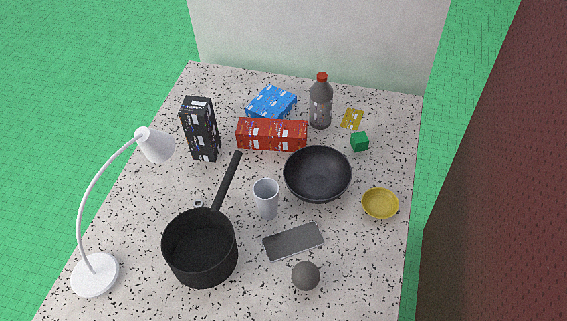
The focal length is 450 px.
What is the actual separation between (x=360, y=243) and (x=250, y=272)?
0.28 meters

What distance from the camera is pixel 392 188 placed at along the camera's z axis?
1209mm

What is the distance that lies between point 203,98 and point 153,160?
20.8cm

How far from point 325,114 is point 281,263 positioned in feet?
1.49

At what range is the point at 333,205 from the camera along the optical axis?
46.53 inches

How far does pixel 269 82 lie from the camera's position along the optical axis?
58.39 inches

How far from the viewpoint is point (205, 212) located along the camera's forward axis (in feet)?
3.59

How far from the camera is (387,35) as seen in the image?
1390 mm

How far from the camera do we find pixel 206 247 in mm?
1115

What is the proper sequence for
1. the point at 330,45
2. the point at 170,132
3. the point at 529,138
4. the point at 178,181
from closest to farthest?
the point at 529,138 < the point at 178,181 < the point at 170,132 < the point at 330,45

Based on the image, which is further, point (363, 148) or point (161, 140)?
point (363, 148)

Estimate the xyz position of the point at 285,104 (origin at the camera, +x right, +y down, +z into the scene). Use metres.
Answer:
(0.007, -0.171, 1.371)

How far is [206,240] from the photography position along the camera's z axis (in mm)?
1128

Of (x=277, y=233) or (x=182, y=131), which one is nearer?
(x=277, y=233)

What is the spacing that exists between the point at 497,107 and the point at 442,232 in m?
0.56

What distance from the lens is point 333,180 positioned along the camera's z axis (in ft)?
4.01

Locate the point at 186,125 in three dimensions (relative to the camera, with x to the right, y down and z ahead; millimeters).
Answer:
(-253, -92, 1174)

